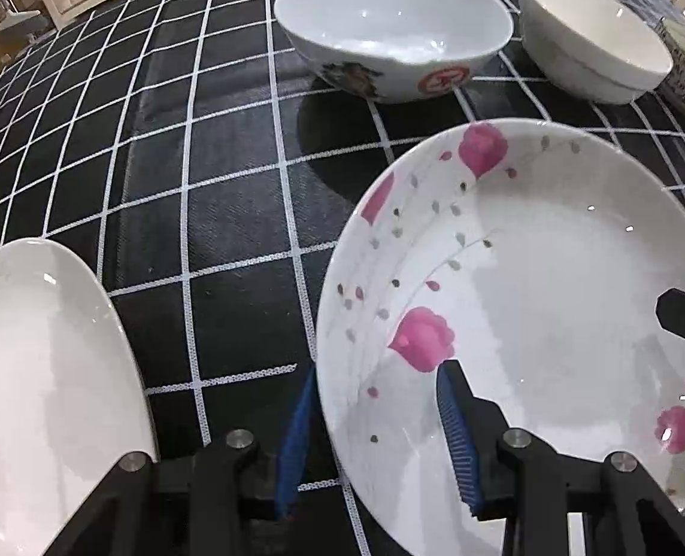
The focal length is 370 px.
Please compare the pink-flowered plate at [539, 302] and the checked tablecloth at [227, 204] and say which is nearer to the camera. Should be the pink-flowered plate.
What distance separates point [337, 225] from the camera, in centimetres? Close to 15.6 cm.
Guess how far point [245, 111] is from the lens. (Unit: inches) I'd estimate 7.1 in.
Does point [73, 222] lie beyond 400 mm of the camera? Nope.
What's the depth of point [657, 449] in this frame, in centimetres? Close to 10.3 cm.
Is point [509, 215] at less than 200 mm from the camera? Yep.
